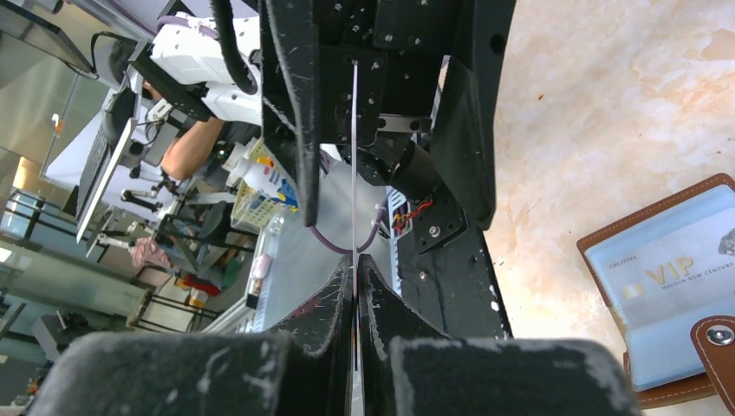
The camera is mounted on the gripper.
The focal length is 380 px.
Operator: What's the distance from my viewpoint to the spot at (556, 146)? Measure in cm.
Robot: Roughly 37.5 cm
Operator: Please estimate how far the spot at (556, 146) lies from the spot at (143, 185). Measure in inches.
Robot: Roughly 127.4 in
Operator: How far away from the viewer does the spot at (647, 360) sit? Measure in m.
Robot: Roughly 0.208 m
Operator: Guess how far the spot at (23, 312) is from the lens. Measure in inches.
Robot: Roughly 136.5 in
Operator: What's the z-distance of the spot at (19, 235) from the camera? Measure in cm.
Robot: Roughly 335.4 cm
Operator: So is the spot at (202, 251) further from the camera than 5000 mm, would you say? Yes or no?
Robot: No
